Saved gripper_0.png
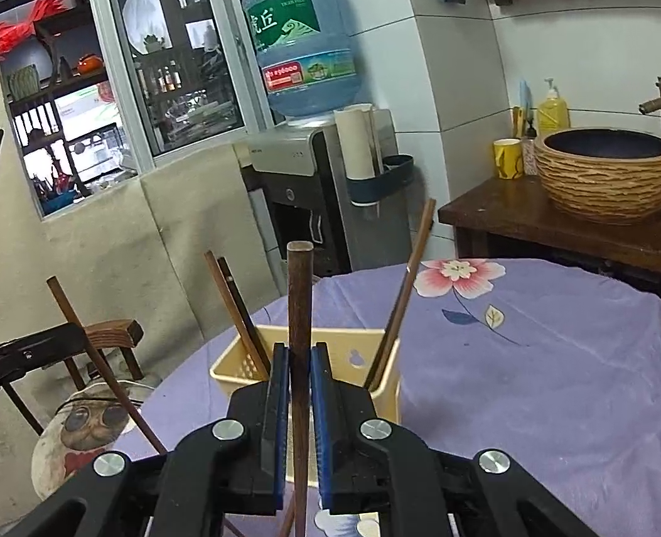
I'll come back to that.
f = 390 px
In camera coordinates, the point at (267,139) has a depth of 100.2 centimetres.
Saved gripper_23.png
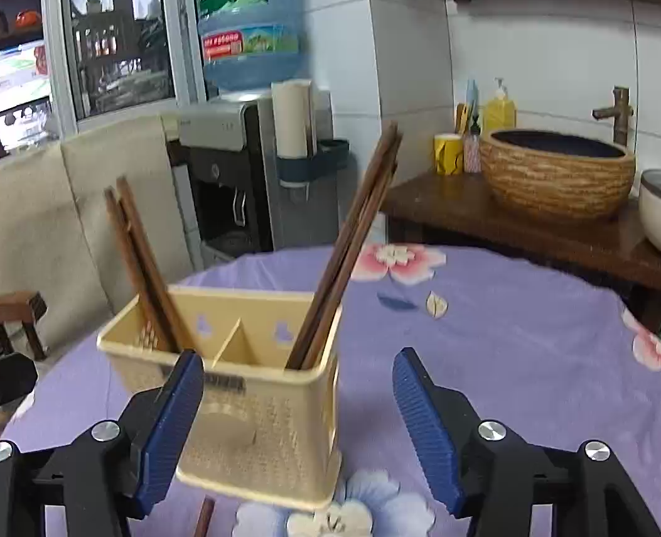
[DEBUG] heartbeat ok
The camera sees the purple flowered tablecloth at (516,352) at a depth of 38.7 centimetres.
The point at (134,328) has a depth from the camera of 23.8 centimetres.
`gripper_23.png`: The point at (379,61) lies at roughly 82.1 centimetres from the camera.
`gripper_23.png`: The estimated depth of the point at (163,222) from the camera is 105.0 centimetres.
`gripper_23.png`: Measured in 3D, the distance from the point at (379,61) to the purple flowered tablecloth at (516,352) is 73.1 centimetres.
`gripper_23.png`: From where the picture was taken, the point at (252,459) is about 23.1 centimetres away.
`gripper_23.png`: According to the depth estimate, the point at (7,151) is 74.0 centimetres from the camera.
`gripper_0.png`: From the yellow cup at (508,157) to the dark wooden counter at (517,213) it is 28.8 centimetres.
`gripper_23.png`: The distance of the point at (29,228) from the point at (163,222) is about 40.2 centimetres.
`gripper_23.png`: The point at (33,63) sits 74.2 centimetres from the camera.
